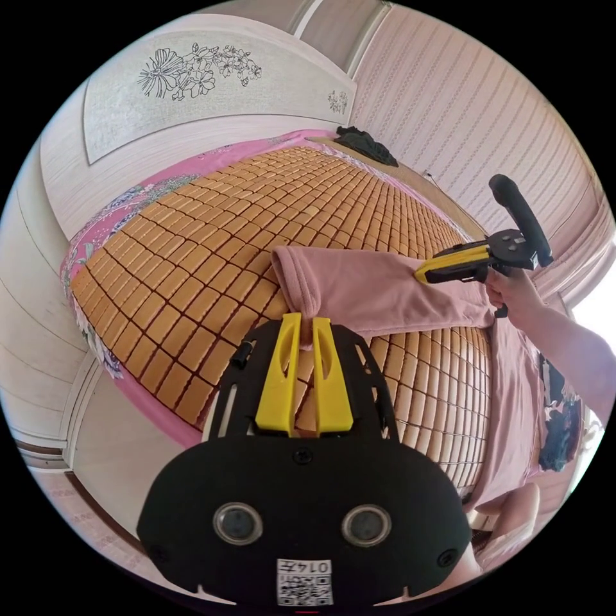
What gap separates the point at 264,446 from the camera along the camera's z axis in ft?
0.156

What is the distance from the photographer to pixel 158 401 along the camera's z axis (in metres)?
0.092

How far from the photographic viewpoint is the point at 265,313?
14.8 cm

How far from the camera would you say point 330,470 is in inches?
1.65

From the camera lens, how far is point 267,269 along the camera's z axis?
16.7 centimetres

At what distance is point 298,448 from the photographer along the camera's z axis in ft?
0.158

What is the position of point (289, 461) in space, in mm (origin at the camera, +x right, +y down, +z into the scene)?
(-7, 45, 44)

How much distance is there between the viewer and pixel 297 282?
0.153 metres

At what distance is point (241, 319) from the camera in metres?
0.141

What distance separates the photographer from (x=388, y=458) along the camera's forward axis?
0.044 m
